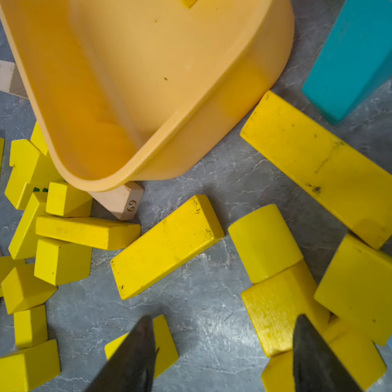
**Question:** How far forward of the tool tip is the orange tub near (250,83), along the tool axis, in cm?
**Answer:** 7.8

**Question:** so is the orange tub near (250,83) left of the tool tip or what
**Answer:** No

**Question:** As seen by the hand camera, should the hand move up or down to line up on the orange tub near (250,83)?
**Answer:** up

